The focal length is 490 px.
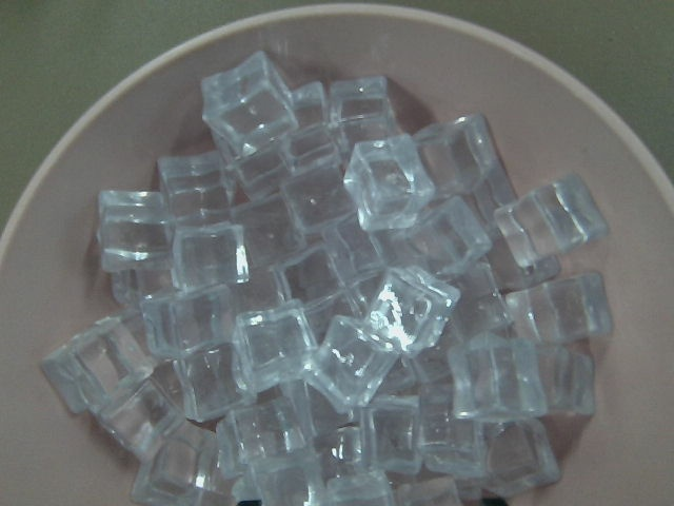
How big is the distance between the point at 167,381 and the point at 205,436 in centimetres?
2.3

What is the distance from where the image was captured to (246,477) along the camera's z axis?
0.533ft

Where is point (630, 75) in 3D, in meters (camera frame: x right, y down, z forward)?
(0.137, -0.085, 0.229)

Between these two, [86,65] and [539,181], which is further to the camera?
[86,65]

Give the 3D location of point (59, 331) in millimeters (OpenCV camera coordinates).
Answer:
(-91, 25, 161)

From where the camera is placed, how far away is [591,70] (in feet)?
0.759

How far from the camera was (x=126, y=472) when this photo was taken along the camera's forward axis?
6.65 inches

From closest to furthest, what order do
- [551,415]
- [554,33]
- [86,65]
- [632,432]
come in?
[632,432] < [551,415] < [554,33] < [86,65]

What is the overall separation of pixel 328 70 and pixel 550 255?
93 millimetres

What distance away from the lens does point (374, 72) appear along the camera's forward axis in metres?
0.158

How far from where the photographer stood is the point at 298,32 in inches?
5.85

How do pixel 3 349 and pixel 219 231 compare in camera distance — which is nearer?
pixel 3 349

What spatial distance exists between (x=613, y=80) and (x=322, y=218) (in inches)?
6.40

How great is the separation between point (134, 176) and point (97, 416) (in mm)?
82

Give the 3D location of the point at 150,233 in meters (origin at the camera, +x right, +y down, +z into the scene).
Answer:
(-0.064, -0.008, 0.167)

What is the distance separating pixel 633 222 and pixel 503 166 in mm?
43

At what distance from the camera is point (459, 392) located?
157mm

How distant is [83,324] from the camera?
168 mm

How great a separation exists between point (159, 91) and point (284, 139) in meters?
0.042

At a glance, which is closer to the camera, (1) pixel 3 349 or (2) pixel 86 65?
(1) pixel 3 349

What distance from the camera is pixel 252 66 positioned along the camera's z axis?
154 millimetres

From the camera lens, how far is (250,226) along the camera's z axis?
174 mm

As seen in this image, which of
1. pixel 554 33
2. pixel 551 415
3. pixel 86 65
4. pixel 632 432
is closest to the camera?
pixel 632 432
